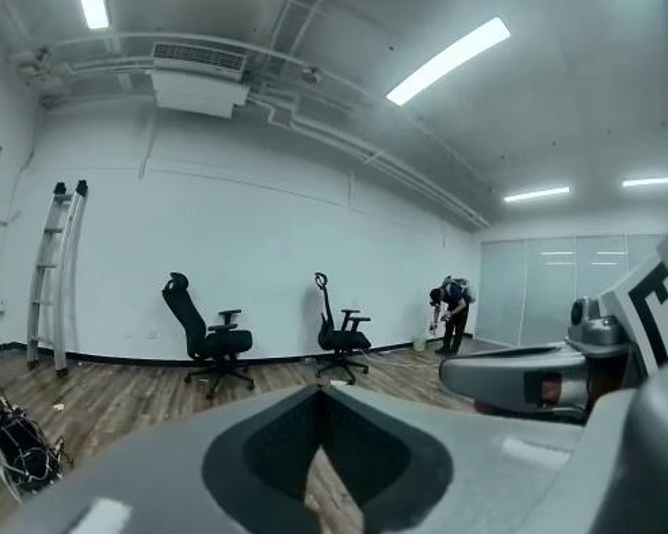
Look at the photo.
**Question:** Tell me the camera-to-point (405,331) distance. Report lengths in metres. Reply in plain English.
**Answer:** The depth is 3.55 metres.

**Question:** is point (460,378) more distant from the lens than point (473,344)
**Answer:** no

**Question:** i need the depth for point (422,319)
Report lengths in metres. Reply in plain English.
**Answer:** It's roughly 3.80 metres from the lens.

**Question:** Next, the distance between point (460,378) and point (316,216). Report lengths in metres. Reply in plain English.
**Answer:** ~2.75 metres

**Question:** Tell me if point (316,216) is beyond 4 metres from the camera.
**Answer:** no

